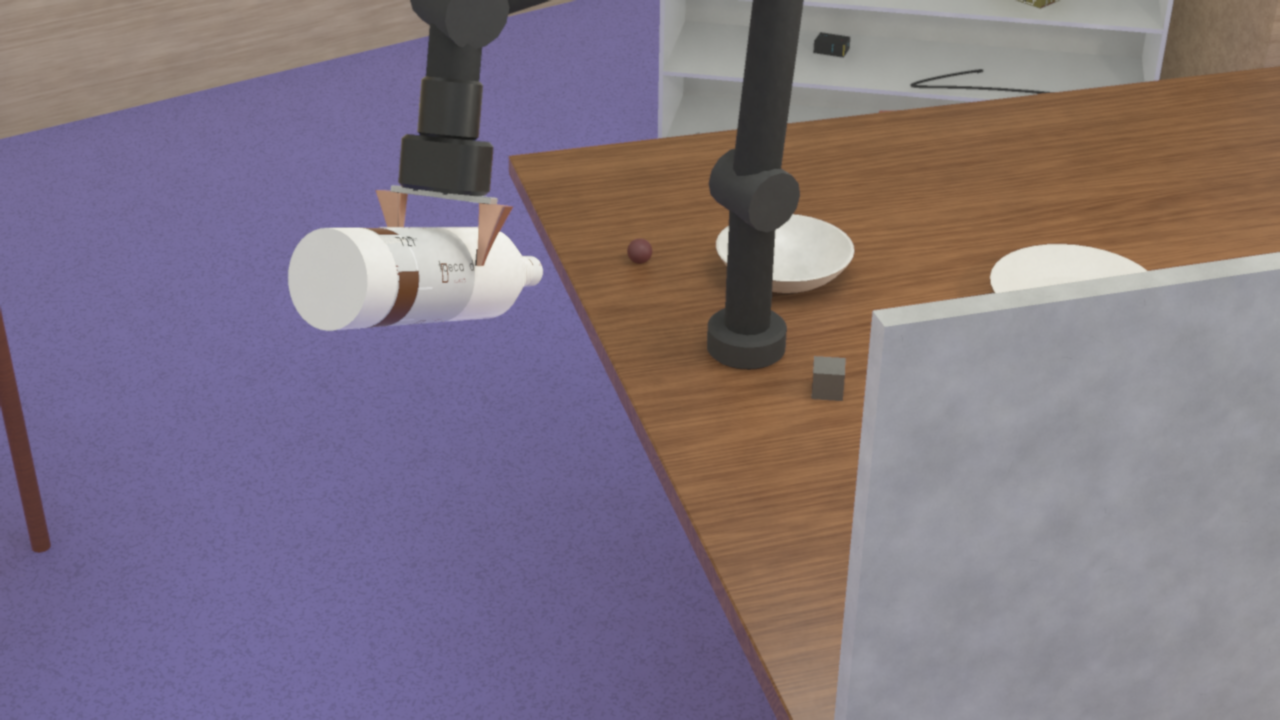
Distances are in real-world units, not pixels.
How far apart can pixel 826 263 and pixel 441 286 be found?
0.636 meters

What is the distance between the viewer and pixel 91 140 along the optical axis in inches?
149.89

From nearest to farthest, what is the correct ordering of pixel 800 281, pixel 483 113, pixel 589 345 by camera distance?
pixel 800 281 → pixel 589 345 → pixel 483 113

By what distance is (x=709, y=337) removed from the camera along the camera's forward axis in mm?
1942

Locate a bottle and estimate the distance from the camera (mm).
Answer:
[404,277], 1565 mm

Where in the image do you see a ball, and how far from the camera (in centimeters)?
[639, 251], 210.3 centimeters

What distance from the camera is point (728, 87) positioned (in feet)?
11.842

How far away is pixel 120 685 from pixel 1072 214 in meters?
1.394

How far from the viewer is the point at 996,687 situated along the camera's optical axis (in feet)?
4.423

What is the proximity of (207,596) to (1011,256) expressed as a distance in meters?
1.242

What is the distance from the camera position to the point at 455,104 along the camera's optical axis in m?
1.630

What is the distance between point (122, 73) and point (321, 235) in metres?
2.554

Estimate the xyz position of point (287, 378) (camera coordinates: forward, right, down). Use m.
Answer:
(3.050, -0.597, 0.031)

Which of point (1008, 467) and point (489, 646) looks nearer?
point (1008, 467)

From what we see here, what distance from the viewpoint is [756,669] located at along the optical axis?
1.567 m

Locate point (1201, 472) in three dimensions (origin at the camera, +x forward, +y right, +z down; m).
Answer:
(1.287, 0.401, 0.080)

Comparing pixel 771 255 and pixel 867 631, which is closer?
pixel 867 631

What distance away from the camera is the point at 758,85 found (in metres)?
1.778

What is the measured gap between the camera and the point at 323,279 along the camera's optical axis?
1546 millimetres
